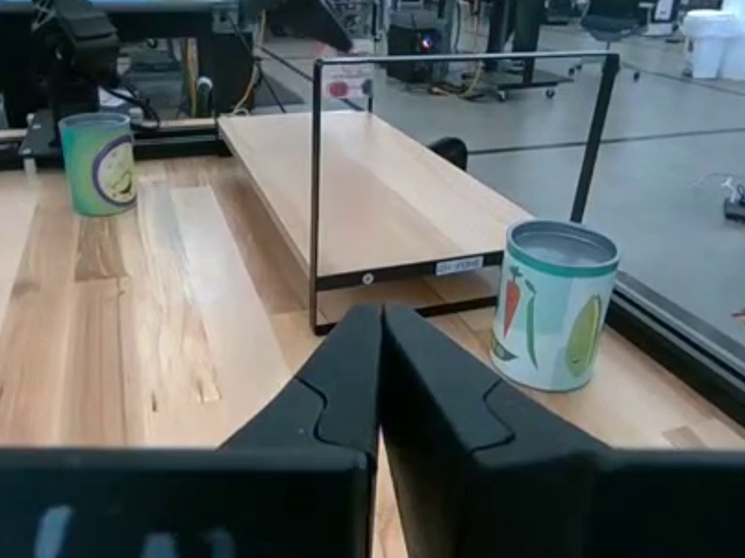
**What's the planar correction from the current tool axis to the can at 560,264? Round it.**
Right by 12 cm, down by 8 cm.

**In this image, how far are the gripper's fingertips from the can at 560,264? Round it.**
25 cm.

